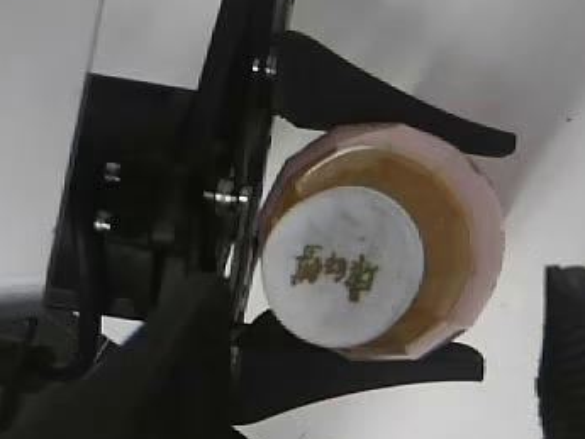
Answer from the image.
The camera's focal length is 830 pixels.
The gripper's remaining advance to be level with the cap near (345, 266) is 0.04 m.
